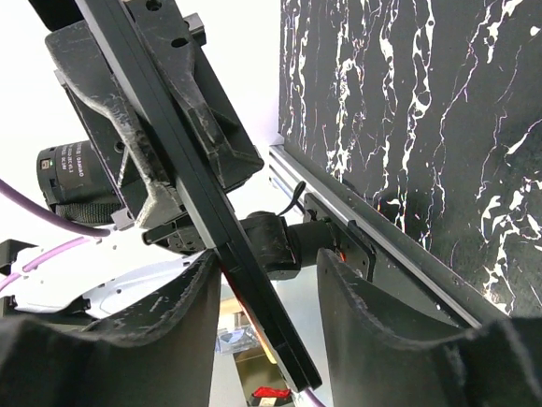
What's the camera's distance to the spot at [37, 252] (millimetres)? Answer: Estimated at 382 millimetres.
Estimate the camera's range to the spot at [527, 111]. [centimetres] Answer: 24.0 centimetres or so.
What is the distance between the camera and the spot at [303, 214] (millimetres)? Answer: About 630 millimetres from the camera.
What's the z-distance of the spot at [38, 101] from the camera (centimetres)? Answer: Roughly 60.4 centimetres from the viewpoint.
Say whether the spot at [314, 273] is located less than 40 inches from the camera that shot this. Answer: Yep.
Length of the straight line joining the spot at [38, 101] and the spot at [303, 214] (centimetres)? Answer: I'd say 47.6 centimetres.
